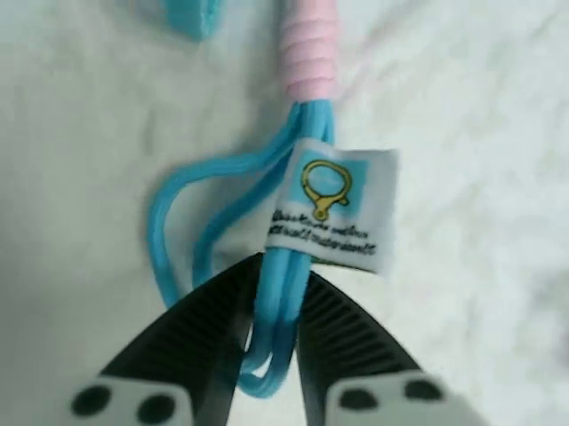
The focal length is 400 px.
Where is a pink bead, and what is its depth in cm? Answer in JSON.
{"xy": [310, 53], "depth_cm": 12.1}
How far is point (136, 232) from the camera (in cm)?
13.5
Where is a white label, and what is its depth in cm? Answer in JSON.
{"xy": [333, 209], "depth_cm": 11.3}
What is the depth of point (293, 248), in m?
0.113
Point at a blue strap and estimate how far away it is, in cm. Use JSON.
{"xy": [206, 169], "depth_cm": 13.1}
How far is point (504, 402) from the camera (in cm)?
14.7
